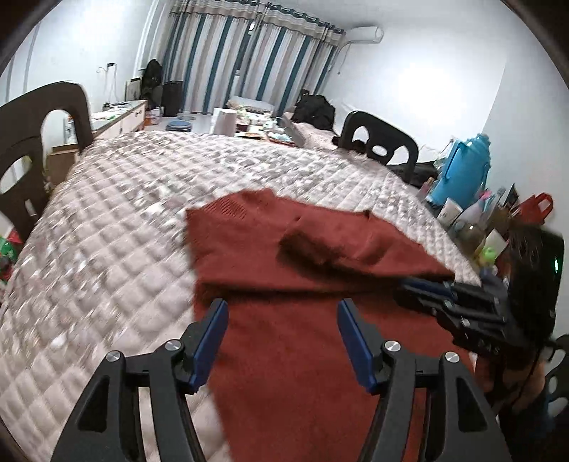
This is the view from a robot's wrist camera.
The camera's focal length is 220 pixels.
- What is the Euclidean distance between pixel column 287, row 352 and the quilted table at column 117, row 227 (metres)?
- Approximately 0.219 metres.
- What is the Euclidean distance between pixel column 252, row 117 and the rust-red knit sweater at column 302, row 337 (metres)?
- Approximately 2.063 metres.
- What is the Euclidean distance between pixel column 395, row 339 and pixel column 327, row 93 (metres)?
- Approximately 4.382 metres.
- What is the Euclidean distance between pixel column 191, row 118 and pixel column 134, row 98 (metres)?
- Approximately 1.123 metres.
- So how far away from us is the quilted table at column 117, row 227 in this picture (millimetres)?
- 196 millimetres, roughly.
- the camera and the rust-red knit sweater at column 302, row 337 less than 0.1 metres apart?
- No.
